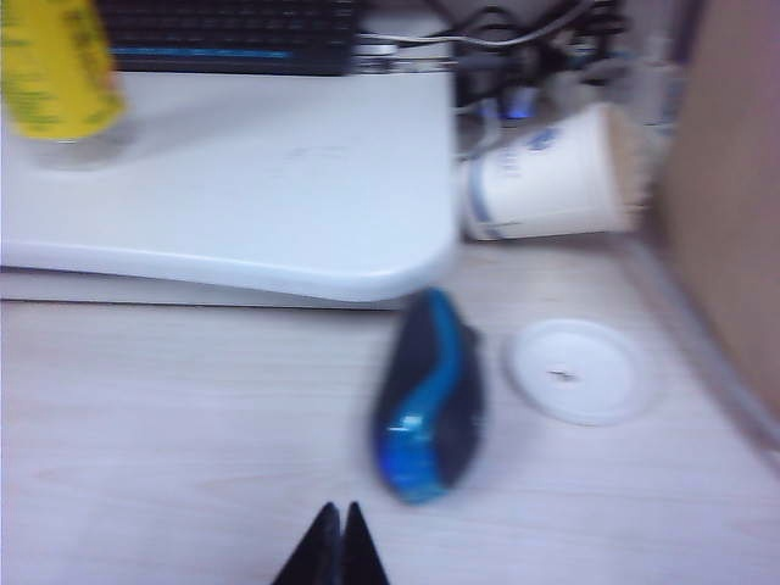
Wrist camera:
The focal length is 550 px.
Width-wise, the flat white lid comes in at 7.0 cm.
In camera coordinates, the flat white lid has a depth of 28.2 cm.
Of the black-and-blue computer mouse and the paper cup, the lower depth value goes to the black-and-blue computer mouse.
